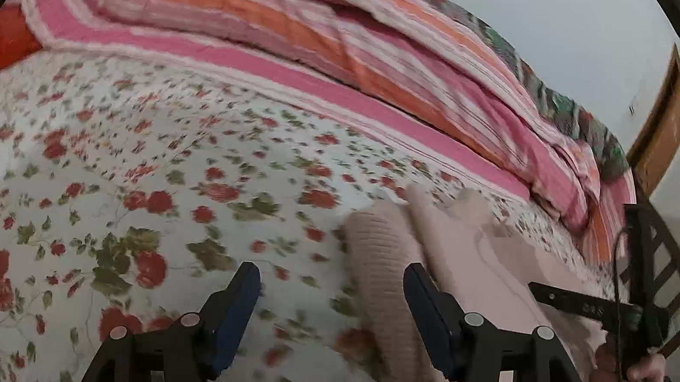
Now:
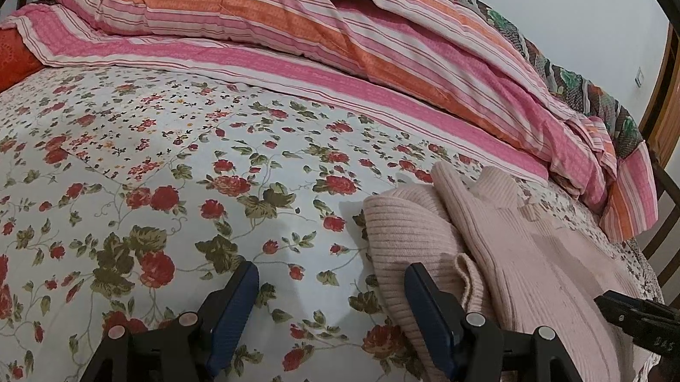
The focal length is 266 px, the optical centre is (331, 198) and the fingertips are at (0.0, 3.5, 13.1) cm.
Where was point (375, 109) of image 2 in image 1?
[363, 122]
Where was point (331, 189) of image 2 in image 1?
[314, 203]
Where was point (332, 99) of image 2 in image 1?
[322, 109]
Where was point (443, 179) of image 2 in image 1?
[416, 201]
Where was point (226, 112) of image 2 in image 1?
[219, 117]
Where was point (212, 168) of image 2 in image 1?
[204, 175]
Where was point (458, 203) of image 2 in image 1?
[426, 224]
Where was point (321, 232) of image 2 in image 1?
[303, 241]
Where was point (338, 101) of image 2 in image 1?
[328, 111]
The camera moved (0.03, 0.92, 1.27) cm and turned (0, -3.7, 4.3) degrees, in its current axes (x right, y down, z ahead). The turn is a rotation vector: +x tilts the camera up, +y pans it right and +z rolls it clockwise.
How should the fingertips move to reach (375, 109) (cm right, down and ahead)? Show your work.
Same point in image 1: (363, 122)
Lens distortion: small
With the camera's turn undone = (363, 122) rotated by (0, 3.7, -4.3) degrees = (375, 118)
Parallax in y = 118 - 109 = 9 px, too small to triangulate
Depth ≈ 32.3 cm
Right of the camera ≈ 5.6 cm
Down from the camera ≈ -11.4 cm
Offset = (right, down, depth) - fingertips = (5.6, -11.4, 32.3) - (0.0, 3.5, 13.1) = (5.6, -14.9, 19.2) cm
Would closing now pinch that exact spot? no
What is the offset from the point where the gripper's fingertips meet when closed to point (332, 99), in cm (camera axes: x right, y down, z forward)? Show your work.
Same point in image 1: (322, 109)
Lens distortion: too large to triangulate
Depth ≈ 30.8 cm
Right of the camera ≈ 0.2 cm
Down from the camera ≈ -12.1 cm
Offset = (right, down, depth) - fingertips = (0.2, -12.1, 30.8) - (0.0, 3.5, 13.1) = (0.2, -15.6, 17.7) cm
Would closing now pinch that exact spot? no
